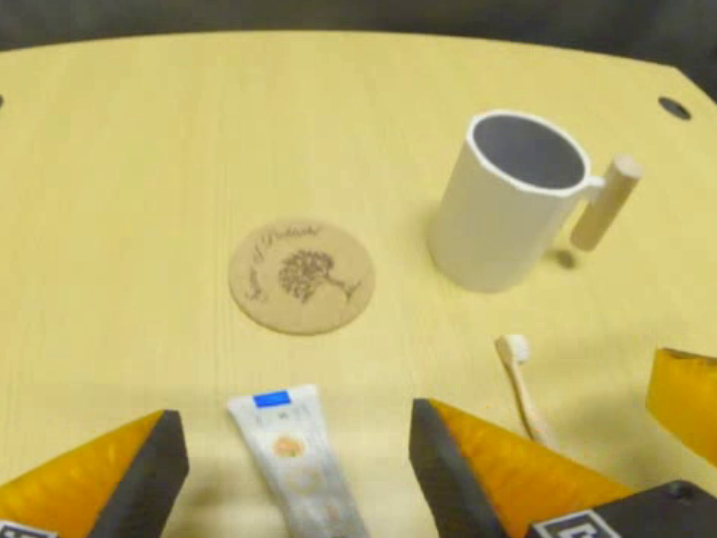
Straight-line distance, the surface at [399, 414] to the surface at [185, 225]: 212mm.
The distance from the camera to the surface at [32, 425] comes out to 228mm.
In camera coordinates, the surface at [676, 12] has a depth of 554mm.
Going straight from the surface at [34, 456] to the surface at [32, 425] covers 22mm.
Seen from the camera, the surface at [185, 225] lies at a depth of 341mm.
The distance from the surface at [448, 57] to the surface at [676, 12] is 426mm.
Seen from the camera, the surface at [34, 456] lies at a depth of 216mm.
